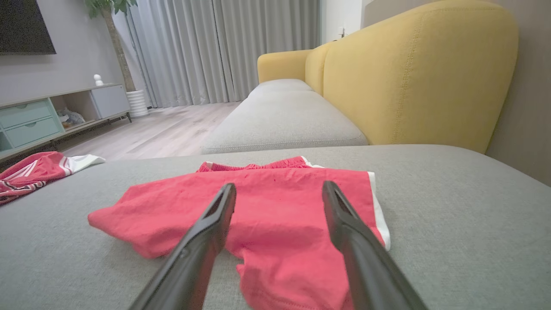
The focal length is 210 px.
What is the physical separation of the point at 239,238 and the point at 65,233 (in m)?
0.26

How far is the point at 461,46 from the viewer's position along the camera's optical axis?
0.48m

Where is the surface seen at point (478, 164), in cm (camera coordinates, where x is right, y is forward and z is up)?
(36.0, 36.5, 1.4)

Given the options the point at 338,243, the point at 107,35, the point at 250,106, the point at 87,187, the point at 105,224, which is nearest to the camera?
the point at 338,243

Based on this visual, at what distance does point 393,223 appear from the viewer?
0.25 meters

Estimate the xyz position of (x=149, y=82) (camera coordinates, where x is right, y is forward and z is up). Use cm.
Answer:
(-219.1, 363.3, 156.8)

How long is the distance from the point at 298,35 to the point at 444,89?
3408 mm

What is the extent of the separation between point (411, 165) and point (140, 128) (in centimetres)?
287.7

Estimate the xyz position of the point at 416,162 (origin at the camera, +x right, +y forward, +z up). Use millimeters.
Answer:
(251, 376, 17)

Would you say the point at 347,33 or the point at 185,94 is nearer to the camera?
the point at 347,33

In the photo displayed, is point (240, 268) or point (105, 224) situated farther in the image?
point (105, 224)

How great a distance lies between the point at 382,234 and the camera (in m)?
0.22

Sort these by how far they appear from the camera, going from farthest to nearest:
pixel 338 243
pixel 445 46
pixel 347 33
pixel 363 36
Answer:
pixel 347 33, pixel 363 36, pixel 445 46, pixel 338 243

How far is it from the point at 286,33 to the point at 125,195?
3.76m

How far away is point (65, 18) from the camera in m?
2.25

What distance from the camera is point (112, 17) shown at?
2.91m

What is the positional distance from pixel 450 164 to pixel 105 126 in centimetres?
361.1

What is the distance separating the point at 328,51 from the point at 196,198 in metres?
1.51

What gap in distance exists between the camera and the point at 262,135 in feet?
2.26

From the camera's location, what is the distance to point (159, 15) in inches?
126.15

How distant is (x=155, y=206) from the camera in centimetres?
23.7

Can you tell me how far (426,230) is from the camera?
0.23 m

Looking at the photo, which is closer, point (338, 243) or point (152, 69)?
point (338, 243)
